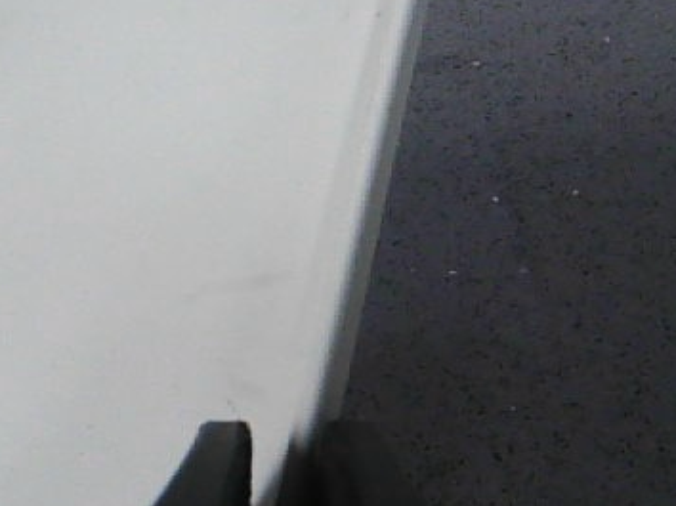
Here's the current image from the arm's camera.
what depth is the tray at pixel (100, 170) at
(Unit: meters) No need to be exact.
0.19 metres
how far away is pixel (338, 209) from the camera in this shot
(Unit: meters) No need to be exact.
0.15 metres
pixel (79, 407) vs pixel (430, 298), which is further away
pixel (430, 298)
